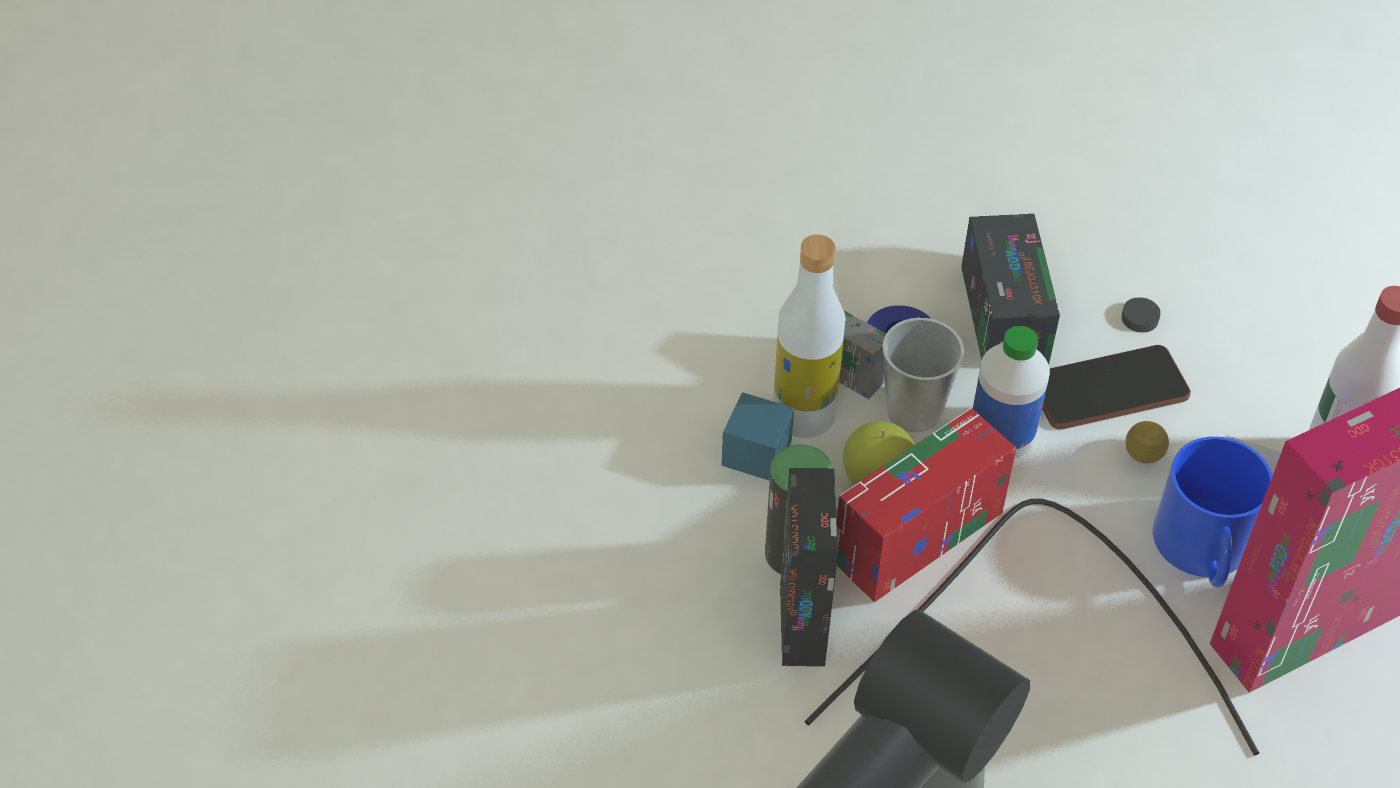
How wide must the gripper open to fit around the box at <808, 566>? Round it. 4 cm
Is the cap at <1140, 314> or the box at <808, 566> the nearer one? the box
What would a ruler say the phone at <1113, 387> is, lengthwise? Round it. 14 cm
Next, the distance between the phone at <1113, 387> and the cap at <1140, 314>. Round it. 10 cm
